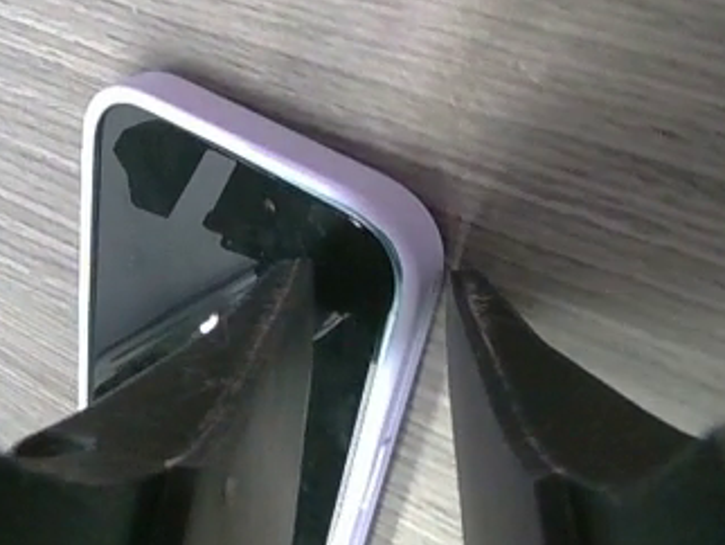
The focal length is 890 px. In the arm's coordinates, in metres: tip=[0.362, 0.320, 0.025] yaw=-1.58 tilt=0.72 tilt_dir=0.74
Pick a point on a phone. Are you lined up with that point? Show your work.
Phone: at (201, 194)
Where the gripper would land, going straight down: (376, 290)
Gap right in the image ≈ -0.034 m
Gap up in the image ≈ 0.012 m
Image right, in the arm's axes = (cos(yaw), sin(yaw)) = (cos(-1.58), sin(-1.58)) = (-0.009, -1.000)
Image up, in the arm's axes = (-sin(yaw), cos(yaw)) = (1.000, -0.009)
Move = gap right × image right + gap up × image up = -0.034 × (-0.009, -1.000) + 0.012 × (1.000, -0.009) = (0.012, 0.034) m
Target = tip + move = (0.362, 0.320) + (0.012, 0.034) = (0.374, 0.354) m
Distance to move = √(0.012² + 0.034²) = 0.036 m
Lined up (within 0.02 m)? 0.036 ≥ 0.02, so no
